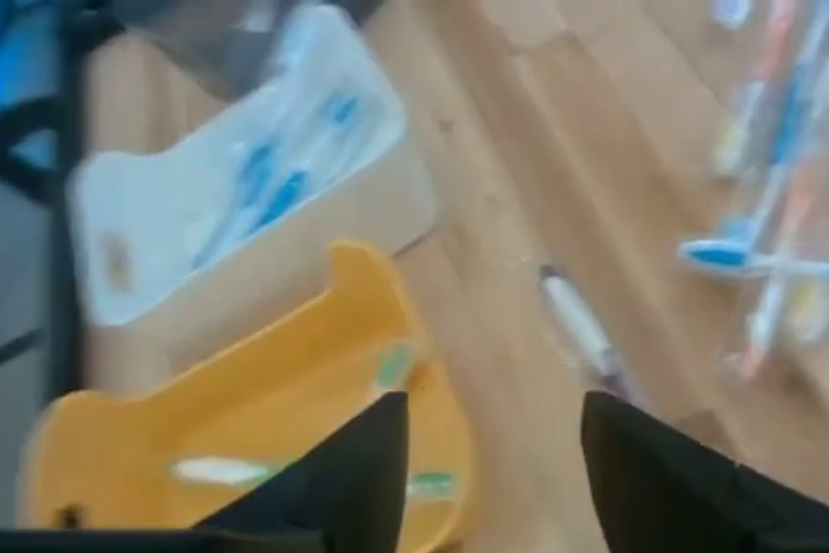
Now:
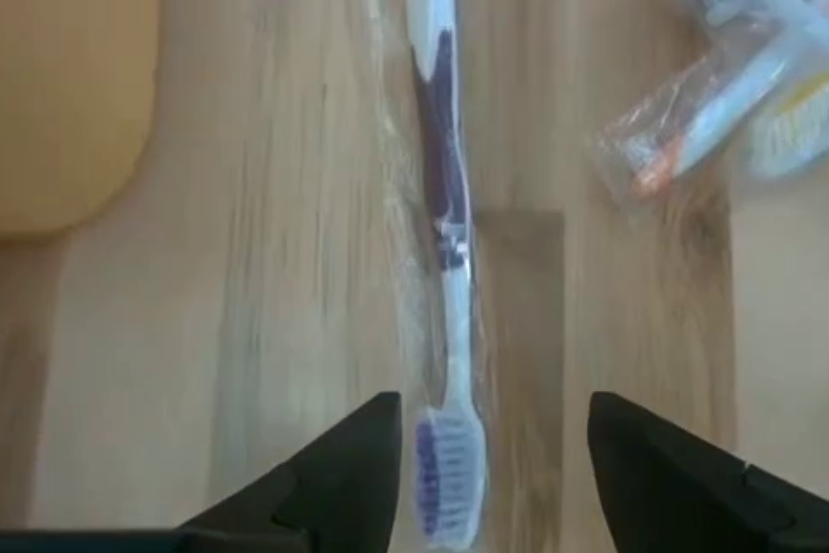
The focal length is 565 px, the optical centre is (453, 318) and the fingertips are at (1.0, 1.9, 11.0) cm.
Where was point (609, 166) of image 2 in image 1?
[723, 374]
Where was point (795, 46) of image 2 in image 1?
[783, 274]
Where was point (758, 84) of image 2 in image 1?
[776, 301]
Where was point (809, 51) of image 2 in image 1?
[791, 276]
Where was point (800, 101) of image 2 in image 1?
[804, 299]
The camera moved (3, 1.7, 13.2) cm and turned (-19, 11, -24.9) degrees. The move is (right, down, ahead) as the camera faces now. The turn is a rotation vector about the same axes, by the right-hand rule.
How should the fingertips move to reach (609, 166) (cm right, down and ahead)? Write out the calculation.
Same point in image 1: (723, 374)
Lens distortion: small
With the camera's turn undone = (723, 374) rotated by (19, -11, 24.9) degrees = (595, 272)
Disparity in y = 272 - 166 = 106 px
Pixels from centre = 272 - 318 = -46 px
Depth = (focal length × move down - pixels from centre × move ahead) / disparity = (565 × 1.7 - (-46) × 13.2) / 106 = (960.5 - (-607.2)) / 106 = 1567.7 / 106 = 14.8 cm
Right of the camera = (x - centre x) × depth / focal length = (609 - 453) × 14.8 / 565 = 4.1 cm
Down from the camera = (y - centre y) × depth / focal length = (166 - 318) × 14.8 / 565 = -4.0 cm
Offset = (right, down, depth) - fingertips = (4.1, -4.0, 14.8) - (1.0, 1.9, 11.0) = (3.1, -5.9, 3.8) cm
Would closing now pinch that exact spot? no
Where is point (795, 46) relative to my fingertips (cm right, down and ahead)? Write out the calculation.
Same point in image 1: (783, 274)
Lens distortion: small
With the camera's turn undone = (783, 274) rotated by (19, -11, 24.9) degrees = (690, 212)
Disparity in y = 212 - 46 = 166 px
Pixels from centre = 212 - 318 = -106 px
Depth = (focal length × move down - pixels from centre × move ahead) / disparity = (565 × 1.7 - (-106) × 13.2) / 166 = (960.5 - (-1399.2)) / 166 = 2359.7 / 166 = 14.2 cm
Right of the camera = (x - centre x) × depth / focal length = (795 - 453) × 14.2 / 565 = 8.6 cm
Down from the camera = (y - centre y) × depth / focal length = (46 - 318) × 14.2 / 565 = -6.8 cm
Offset = (right, down, depth) - fingertips = (8.6, -6.8, 14.2) - (1.0, 1.9, 11.0) = (7.6, -8.7, 3.2) cm
Would closing now pinch that exact spot? no
